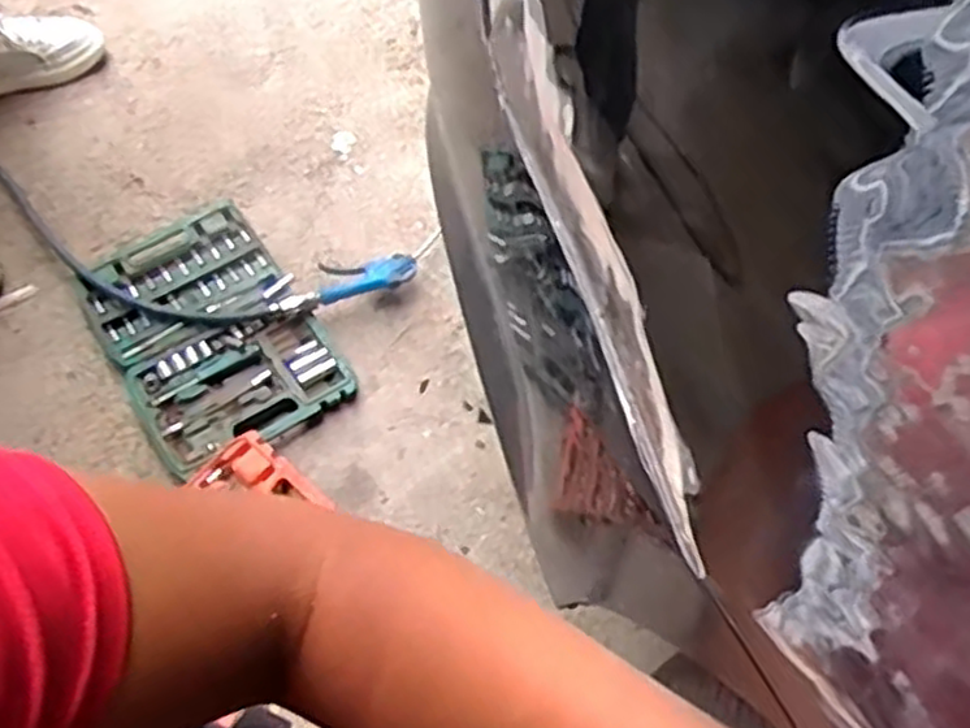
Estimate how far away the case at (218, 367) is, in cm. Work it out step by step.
Edges: (165, 226), (273, 440)
Real span ~ 32.0 cm
Span in pixels = sqrt((273 - 165)**2 + (440 - 226)**2) = 240 px
Focal length ~ 870 px
Depth = focal length * real span / span in pixels = 870 * 32.0 / 240 = 116.0 cm
